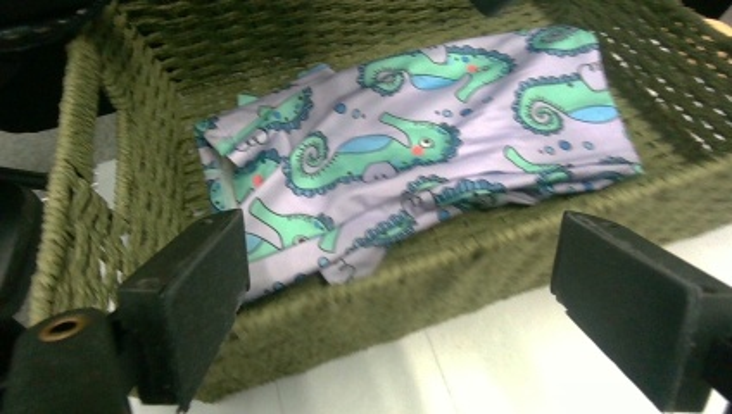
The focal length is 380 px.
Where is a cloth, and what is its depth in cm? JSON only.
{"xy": [406, 156], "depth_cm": 25.2}
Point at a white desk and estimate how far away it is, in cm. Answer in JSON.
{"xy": [482, 370], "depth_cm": 21.2}
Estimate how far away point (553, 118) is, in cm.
26.4
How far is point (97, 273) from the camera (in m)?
0.154
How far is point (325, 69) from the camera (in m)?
0.297
